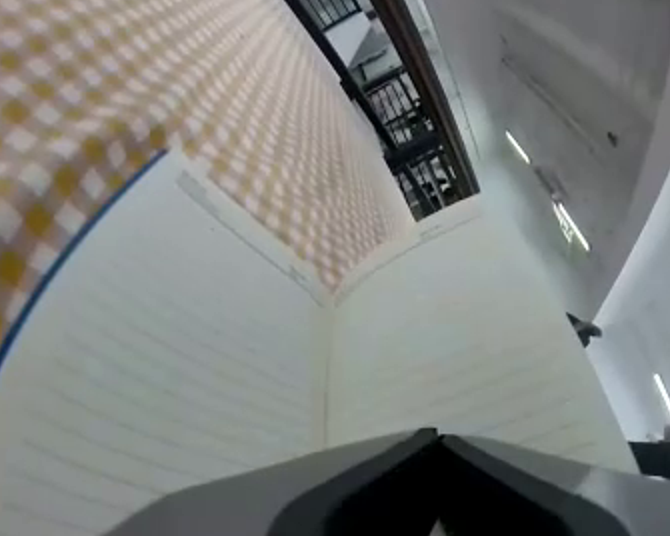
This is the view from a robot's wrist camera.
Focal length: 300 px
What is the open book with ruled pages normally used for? Writing notes
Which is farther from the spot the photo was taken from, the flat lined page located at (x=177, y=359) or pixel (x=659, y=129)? Pixel (x=659, y=129)
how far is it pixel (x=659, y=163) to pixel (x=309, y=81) 89.0 in
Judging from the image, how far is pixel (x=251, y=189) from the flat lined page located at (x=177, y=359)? 5.5 in
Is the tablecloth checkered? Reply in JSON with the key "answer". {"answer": "yes"}
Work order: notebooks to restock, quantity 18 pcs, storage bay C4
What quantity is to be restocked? 18 pcs
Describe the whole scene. An open notebook with faintly ruled, blank pages lies on a yellow and white checkered cloth, with a dark gripper at the bottom edge. The view is tilted, showing a pale room with lit ceiling lights on the right. Dark railings are visible through an opening at the top.
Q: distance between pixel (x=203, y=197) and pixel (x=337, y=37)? 286.9 in
